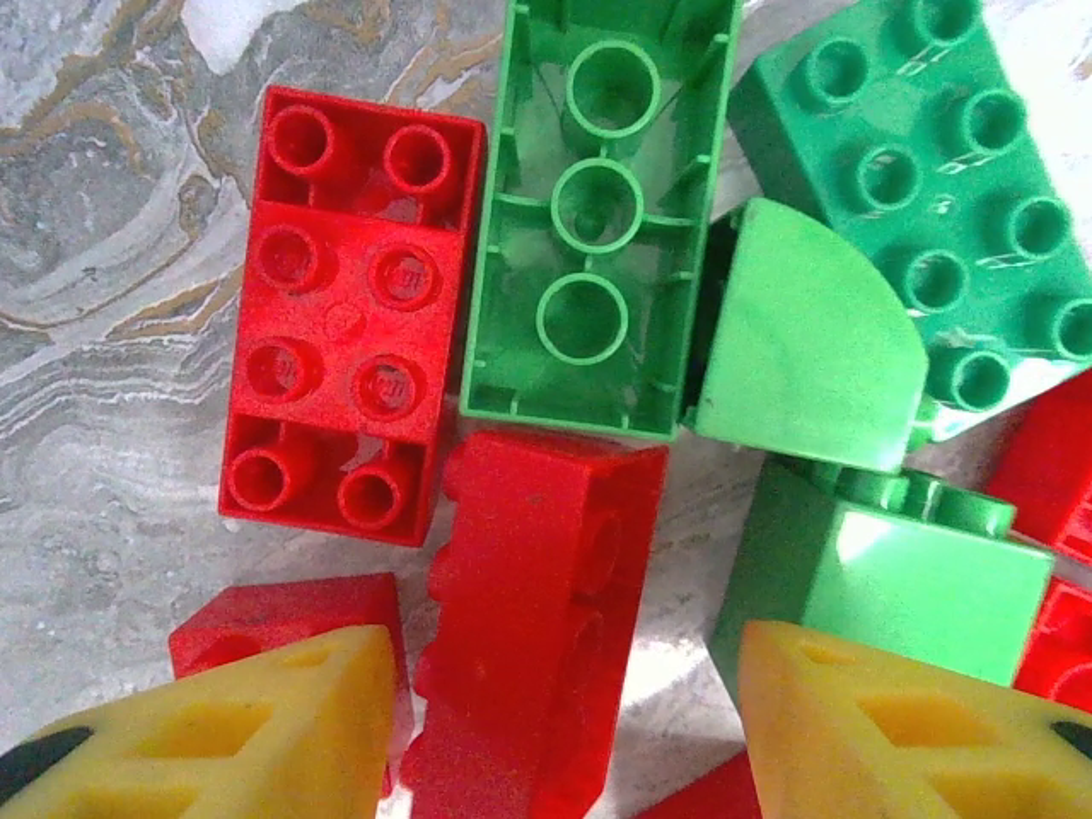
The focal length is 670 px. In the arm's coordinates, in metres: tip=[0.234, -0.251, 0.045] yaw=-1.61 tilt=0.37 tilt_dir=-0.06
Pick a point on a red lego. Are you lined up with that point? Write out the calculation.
Red lego: pixel (536, 580)
Going straight down, the gripper lands at: (563, 662)
Error right in the picture ~ -0.004 m
Error up in the picture ~ 0.014 m
Picture right, in the arm's axes = (cos(yaw), sin(yaw)) = (cos(-1.61), sin(-1.61)) = (-0.039, -0.999)
Picture up, in the arm's axes = (-sin(yaw), cos(yaw)) = (0.999, -0.039)
Move = error right * picture right + error up * picture up = -0.004 * (-0.039, -0.999) + 0.014 * (0.999, -0.039) = (0.014, 0.003) m
Target = tip + move = (0.234, -0.251) + (0.014, 0.003) = (0.248, -0.248) m
Distance to move = sqrt(0.014**2 + 0.003**2) = 0.014 m
Lined up (within 0.02 m)? 0.014 < 0.02, so yes
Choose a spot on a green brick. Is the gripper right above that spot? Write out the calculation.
Green brick: pixel (900, 563)
Going straight down, the gripper lands at: (563, 662)
Error right in the picture ~ 0.045 m
Error up in the picture ~ 0.015 m
Picture right, in the arm's axes = (cos(yaw), sin(yaw)) = (cos(-1.61), sin(-1.61)) = (-0.039, -0.999)
Picture up, in the arm's axes = (-sin(yaw), cos(yaw)) = (0.999, -0.039)
Move = error right * picture right + error up * picture up = 0.045 * (-0.039, -0.999) + 0.015 * (0.999, -0.039) = (0.013, -0.046) m
Target = tip + move = (0.234, -0.251) + (0.013, -0.046) = (0.247, -0.297) m
Distance to move = sqrt(0.013**2 + (-0.046)**2) = 0.048 m
Lined up (within 0.02 m)? 0.048 >= 0.02, so no
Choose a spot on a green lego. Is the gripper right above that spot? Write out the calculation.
Green lego: pixel (611, 103)
Going straight down, the gripper lands at: (563, 662)
Error right in the picture ~ 0.008 m
Error up in the picture ~ 0.082 m
Picture right, in the arm's axes = (cos(yaw), sin(yaw)) = (cos(-1.61), sin(-1.61)) = (-0.039, -0.999)
Picture up, in the arm's axes = (-sin(yaw), cos(yaw)) = (0.999, -0.039)
Move = error right * picture right + error up * picture up = 0.008 * (-0.039, -0.999) + 0.082 * (0.999, -0.039) = (0.082, -0.011) m
Target = tip + move = (0.234, -0.251) + (0.082, -0.011) = (0.316, -0.262) m
Distance to move = sqrt(0.082**2 + (-0.011)**2) = 0.083 m
Lined up (within 0.02 m)? 0.083 >= 0.02, so no
